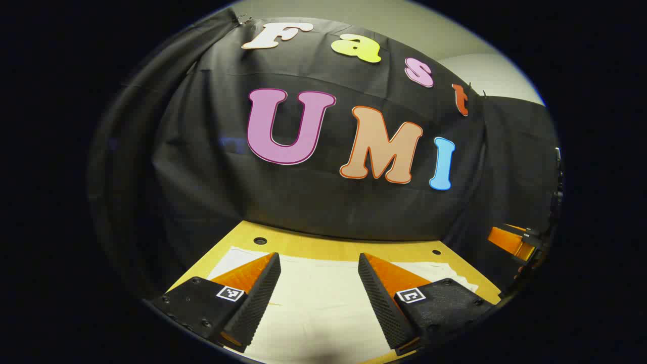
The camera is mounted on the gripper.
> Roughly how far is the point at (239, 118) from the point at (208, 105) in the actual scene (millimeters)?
204 mm
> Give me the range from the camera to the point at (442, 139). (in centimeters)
59.5 cm
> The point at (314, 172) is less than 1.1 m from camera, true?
yes
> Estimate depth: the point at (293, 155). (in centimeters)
59.6 cm
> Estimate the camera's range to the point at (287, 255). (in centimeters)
50.4 cm
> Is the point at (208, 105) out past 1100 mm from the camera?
no
